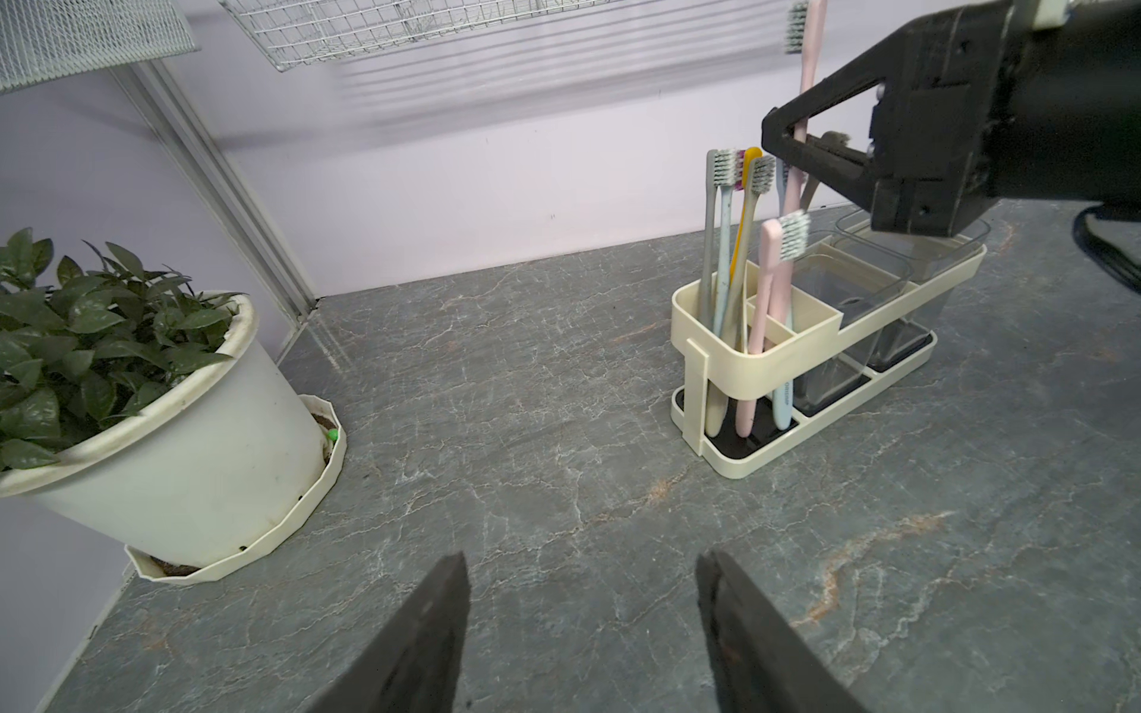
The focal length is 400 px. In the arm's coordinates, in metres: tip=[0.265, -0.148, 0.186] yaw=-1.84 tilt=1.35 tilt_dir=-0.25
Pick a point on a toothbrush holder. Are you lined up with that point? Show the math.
Toothbrush holder: pixel (772, 364)
Going straight down, the gripper lands: below the picture
Gap right in the picture ≈ 0.109 m
Gap up in the picture ≈ 0.136 m
Picture right, in the arm's axes = (cos(yaw), sin(yaw)) = (cos(-1.84), sin(-1.84)) = (-0.266, -0.964)
Picture up, in the arm's axes = (-sin(yaw), cos(yaw)) = (0.964, -0.266)
Move = gap right × picture right + gap up × picture up = 0.109 × (-0.266, -0.964) + 0.136 × (0.964, -0.266) = (0.102, -0.141) m
New position = tip + move = (0.265, -0.148) + (0.102, -0.141) = (0.367, -0.289) m
Length of the move = √(0.102² + (-0.141)²) = 0.174 m
Lined up (within 0.02 m)? 0.174 ≥ 0.02, so no
